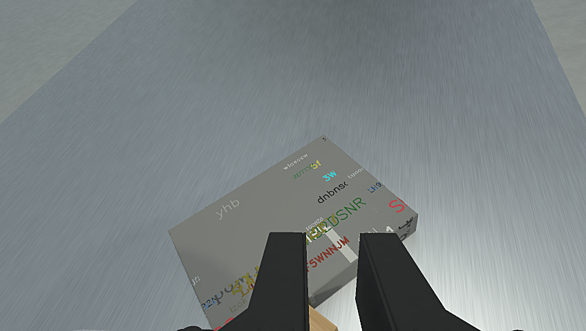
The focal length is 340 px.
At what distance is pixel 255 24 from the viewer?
0.515 metres

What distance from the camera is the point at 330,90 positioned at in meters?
0.371

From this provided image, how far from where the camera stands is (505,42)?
0.368 metres

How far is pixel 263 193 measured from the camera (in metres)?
0.263

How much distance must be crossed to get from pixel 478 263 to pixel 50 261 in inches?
13.35

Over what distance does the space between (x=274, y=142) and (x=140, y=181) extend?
0.455 feet

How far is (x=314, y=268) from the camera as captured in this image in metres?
0.215

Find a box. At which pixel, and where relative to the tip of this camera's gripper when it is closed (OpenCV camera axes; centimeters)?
(287, 203), offset (-1.5, -0.2, 15.2)

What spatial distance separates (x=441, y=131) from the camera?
0.302 metres

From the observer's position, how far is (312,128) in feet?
1.104

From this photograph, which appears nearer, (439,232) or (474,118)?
(439,232)

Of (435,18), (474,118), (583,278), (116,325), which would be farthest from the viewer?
(435,18)

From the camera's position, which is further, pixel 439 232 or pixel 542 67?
pixel 542 67

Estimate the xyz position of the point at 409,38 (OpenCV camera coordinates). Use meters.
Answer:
(0.141, -0.154, 0.408)

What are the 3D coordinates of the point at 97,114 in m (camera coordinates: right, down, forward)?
(-0.252, -0.066, 0.433)

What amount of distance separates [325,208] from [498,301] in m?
0.120

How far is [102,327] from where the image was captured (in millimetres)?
242

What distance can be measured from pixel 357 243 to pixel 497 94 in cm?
21.6
